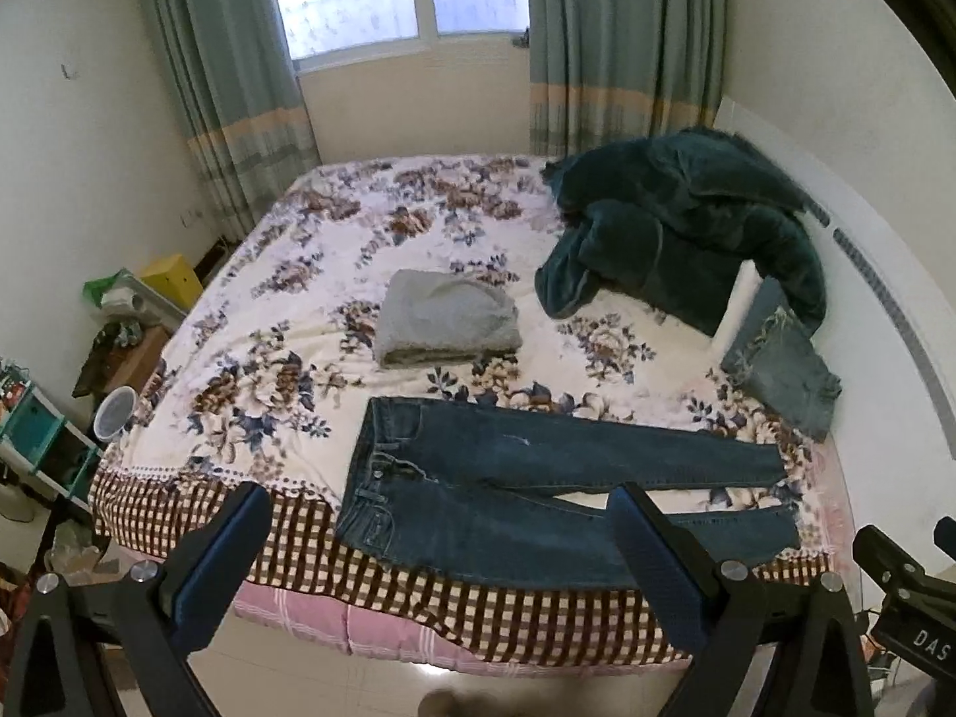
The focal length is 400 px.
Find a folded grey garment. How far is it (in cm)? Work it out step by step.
Position in the image: (445, 321)
Edges: (378, 321), (517, 309)
Apparent size = sqrt((517 - 378)^2 + (321 - 309)^2) = 140 px
Real size ≈ 29.9 cm
Distance from the camera = focal length * real size / apparent size = 400 * 29.9 / 140 = 85.4 cm
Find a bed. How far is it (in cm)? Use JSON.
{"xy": [270, 391], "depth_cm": 83.8}
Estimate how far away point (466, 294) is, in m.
0.868
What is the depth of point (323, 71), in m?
1.488
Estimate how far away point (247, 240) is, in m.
1.305
